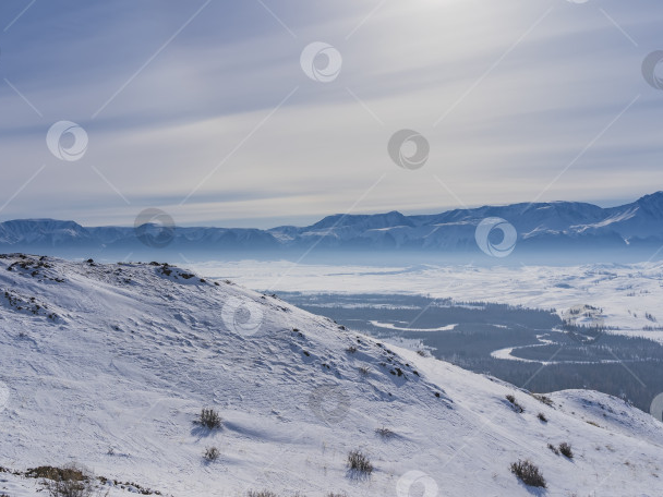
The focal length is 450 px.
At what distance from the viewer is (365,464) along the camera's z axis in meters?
16.7

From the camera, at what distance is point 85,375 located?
17.9m

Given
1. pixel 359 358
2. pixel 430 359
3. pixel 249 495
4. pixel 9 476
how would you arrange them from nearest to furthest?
pixel 9 476 → pixel 249 495 → pixel 359 358 → pixel 430 359

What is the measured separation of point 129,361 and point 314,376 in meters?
9.17

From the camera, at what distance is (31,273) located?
998 inches

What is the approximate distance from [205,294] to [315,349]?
8.70 m

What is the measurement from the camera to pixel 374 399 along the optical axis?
76.5 feet

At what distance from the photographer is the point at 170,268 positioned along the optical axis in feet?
106

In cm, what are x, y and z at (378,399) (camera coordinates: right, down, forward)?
(242, 787, 2349)

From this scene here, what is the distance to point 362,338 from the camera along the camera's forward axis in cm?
3161

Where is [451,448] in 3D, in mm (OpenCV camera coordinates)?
(5350, 8970, 20428)

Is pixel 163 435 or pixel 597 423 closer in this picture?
pixel 163 435

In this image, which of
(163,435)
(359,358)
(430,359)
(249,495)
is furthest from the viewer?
(430,359)

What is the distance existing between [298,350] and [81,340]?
11.3m

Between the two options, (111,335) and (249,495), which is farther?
(111,335)

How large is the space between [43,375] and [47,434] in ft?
13.8

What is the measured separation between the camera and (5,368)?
16468 mm

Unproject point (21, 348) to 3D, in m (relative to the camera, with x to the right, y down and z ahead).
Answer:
(-13.13, 4.24, 18.18)

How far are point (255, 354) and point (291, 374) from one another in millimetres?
2377

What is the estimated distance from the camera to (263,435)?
17.5m

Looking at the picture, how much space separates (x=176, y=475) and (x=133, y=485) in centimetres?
193

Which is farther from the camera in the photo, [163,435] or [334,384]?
[334,384]

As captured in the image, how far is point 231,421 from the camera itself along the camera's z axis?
17701 millimetres
